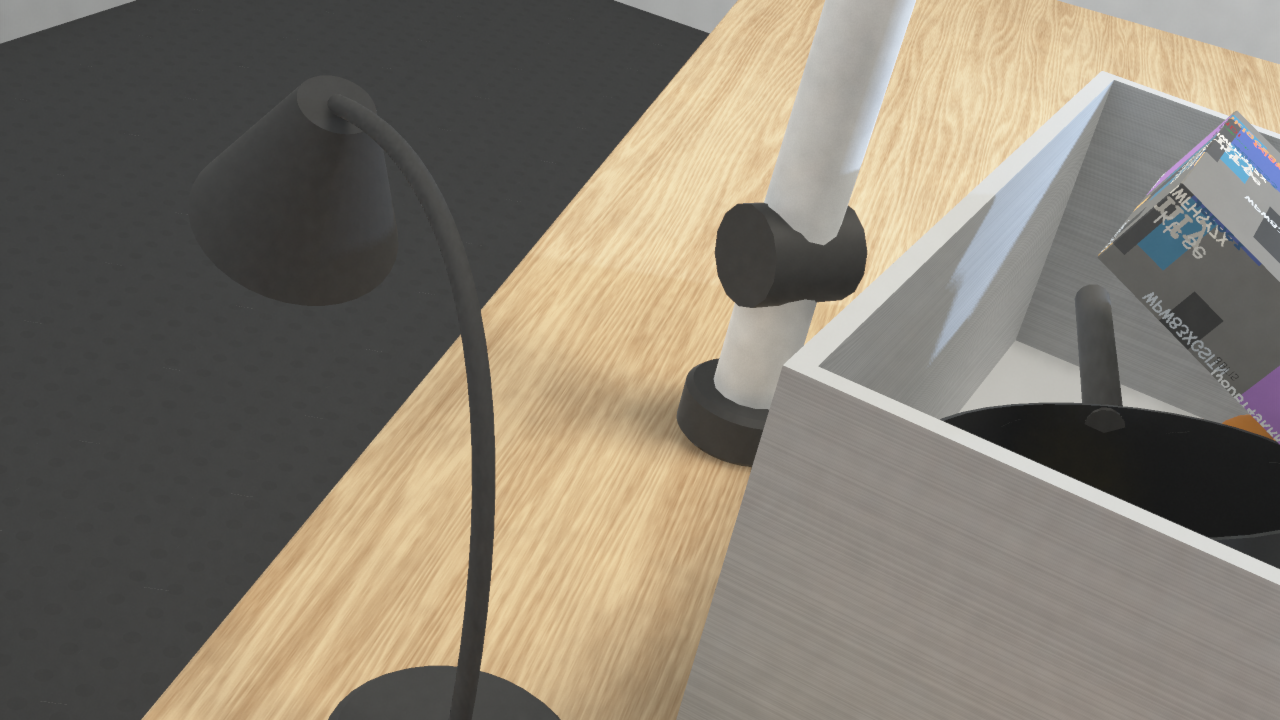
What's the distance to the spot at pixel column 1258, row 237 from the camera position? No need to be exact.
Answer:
0.83 m
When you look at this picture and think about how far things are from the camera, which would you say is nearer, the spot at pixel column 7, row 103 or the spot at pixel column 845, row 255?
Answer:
the spot at pixel column 845, row 255
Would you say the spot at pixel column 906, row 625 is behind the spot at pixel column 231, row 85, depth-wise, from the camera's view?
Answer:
no
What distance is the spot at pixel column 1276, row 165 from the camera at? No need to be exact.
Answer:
0.93 m
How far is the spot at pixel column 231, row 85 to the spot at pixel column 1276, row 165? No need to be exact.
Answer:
2.84 m
